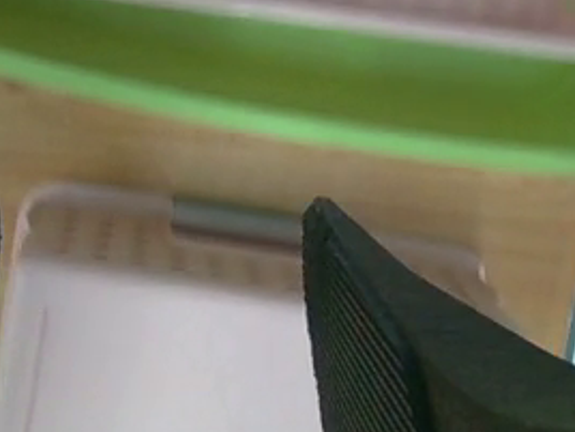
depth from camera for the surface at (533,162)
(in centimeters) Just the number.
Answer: 34.1
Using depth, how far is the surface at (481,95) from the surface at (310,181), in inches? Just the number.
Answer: 3.2
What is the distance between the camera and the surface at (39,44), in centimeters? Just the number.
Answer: 32.2
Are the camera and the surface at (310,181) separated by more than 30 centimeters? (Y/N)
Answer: Y
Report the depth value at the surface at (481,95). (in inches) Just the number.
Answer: 15.1
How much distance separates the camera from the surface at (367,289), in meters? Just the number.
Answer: 0.103
